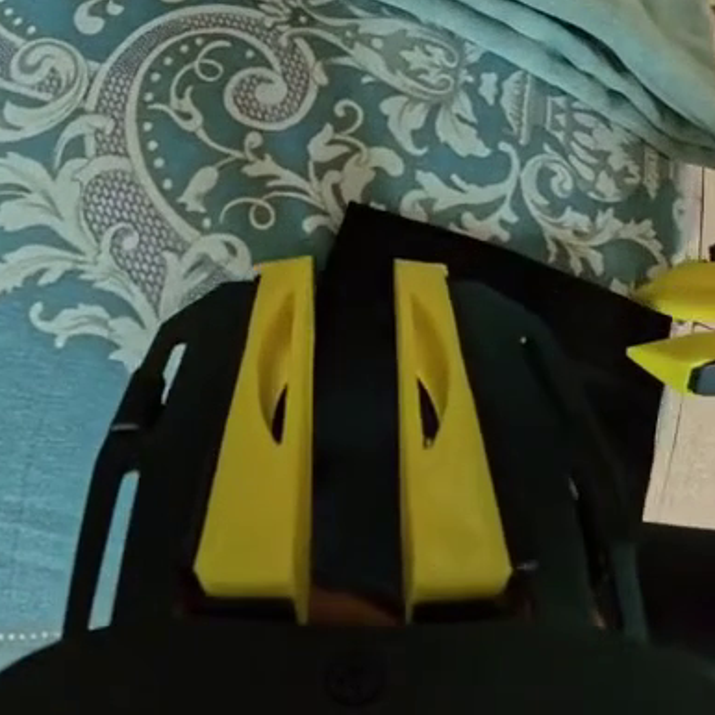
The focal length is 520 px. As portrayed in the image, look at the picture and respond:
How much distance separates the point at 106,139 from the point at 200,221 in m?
0.07

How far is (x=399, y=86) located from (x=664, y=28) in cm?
23.5

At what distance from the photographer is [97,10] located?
0.24 m

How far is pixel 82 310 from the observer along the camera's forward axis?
0.828ft

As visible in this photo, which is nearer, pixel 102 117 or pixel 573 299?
pixel 102 117

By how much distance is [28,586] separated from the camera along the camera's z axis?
0.25m

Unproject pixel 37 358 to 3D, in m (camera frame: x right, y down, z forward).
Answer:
(-0.169, 0.004, 0.246)

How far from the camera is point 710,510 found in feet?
4.81

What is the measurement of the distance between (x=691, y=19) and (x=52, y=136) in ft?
1.63

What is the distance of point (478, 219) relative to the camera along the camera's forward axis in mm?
314

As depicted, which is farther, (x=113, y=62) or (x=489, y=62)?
(x=489, y=62)

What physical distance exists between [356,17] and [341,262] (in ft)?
0.53

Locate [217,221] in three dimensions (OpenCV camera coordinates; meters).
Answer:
(-0.077, -0.073, 0.272)

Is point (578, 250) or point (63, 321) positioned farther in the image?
point (578, 250)

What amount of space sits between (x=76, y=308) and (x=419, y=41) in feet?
0.88

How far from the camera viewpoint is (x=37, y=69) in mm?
230

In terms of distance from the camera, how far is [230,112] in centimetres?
26.9

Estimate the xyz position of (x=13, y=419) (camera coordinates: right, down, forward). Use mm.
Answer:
(-183, 38, 244)

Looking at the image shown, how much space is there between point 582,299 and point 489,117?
0.14 m

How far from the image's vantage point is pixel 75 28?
23.4 cm

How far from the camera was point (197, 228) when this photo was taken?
0.27 m
